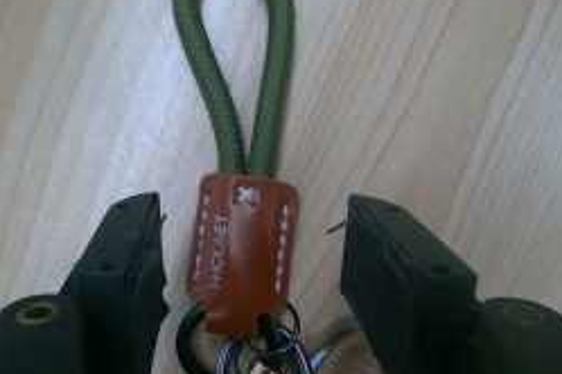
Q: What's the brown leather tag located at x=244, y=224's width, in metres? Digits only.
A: 0.025
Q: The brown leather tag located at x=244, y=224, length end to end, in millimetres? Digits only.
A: 40
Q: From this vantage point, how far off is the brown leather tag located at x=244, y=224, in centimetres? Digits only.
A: 12.1
